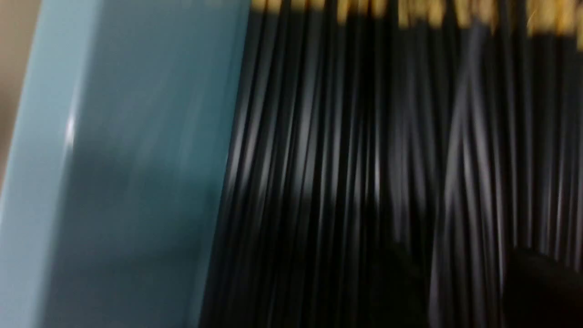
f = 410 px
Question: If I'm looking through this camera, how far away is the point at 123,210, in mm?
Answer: 127 mm

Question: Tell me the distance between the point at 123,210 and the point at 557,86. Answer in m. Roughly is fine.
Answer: 0.18 m

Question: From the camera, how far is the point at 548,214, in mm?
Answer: 170 mm

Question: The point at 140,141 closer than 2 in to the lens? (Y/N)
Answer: N

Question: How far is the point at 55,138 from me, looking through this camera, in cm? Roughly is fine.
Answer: 10 cm

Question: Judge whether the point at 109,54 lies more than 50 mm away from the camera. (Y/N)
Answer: Y

